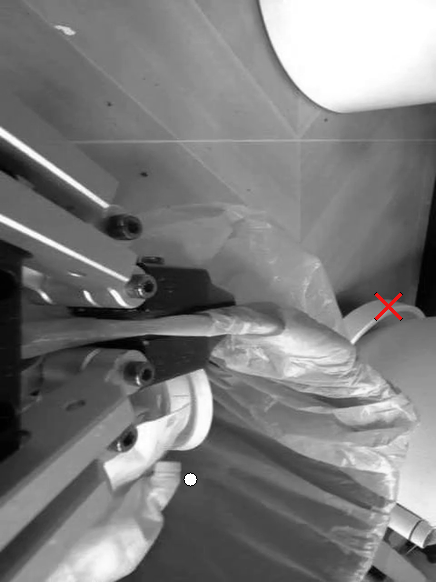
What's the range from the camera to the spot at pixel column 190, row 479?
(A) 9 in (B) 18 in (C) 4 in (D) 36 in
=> (A) 9 in
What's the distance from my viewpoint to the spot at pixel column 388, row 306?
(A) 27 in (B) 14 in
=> (A) 27 in
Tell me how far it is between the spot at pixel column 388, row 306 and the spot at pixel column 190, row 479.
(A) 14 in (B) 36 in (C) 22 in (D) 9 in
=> (C) 22 in
